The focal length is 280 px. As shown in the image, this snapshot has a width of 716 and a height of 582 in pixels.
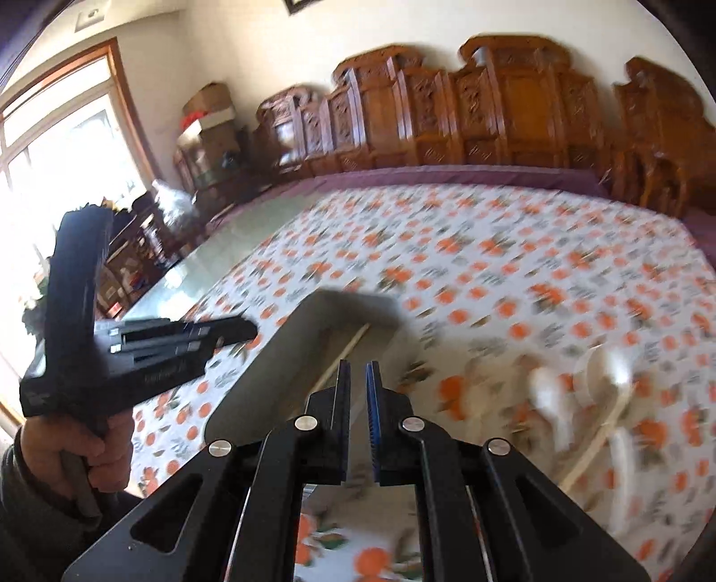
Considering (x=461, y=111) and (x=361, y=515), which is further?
(x=461, y=111)

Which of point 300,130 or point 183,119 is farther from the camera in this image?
point 183,119

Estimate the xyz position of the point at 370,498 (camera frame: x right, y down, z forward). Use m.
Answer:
(0.011, 0.153, 0.176)

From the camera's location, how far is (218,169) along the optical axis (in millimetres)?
1612

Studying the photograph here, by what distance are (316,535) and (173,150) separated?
2.503 m

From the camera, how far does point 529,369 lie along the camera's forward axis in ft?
0.714

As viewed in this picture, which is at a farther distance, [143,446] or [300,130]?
[300,130]

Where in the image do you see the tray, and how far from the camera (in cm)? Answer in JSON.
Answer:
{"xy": [273, 372], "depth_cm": 27.0}

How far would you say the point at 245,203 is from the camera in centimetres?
155.9

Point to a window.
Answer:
(58, 147)

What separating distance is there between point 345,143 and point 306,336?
1.390 metres

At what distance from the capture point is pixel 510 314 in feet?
0.896

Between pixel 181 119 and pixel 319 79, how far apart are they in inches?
51.59

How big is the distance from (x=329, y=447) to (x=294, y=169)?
1861 mm

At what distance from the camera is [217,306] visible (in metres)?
0.464

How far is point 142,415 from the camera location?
0.298m

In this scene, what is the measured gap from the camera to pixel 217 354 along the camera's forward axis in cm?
35.9

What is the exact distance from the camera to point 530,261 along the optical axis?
32.6 centimetres

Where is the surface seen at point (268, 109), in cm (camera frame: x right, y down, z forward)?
(-60.4, -131.4, 148.1)
